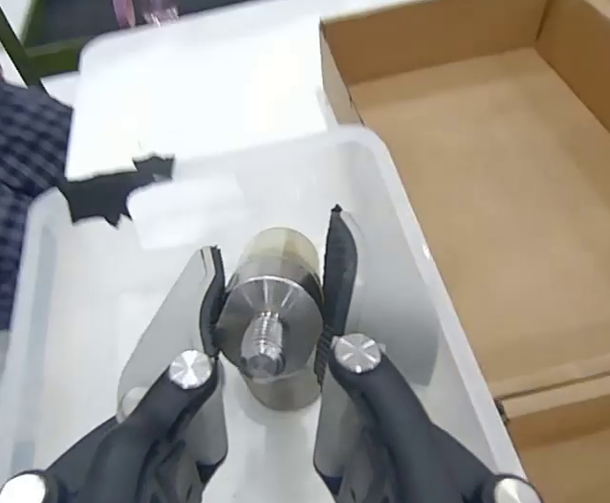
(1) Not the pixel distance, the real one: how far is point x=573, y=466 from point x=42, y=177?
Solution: Looks like 63.4 cm.
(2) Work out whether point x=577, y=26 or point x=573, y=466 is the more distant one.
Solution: The more distant is point x=577, y=26.
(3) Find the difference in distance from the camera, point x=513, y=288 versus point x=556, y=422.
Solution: Estimated 8.3 cm.
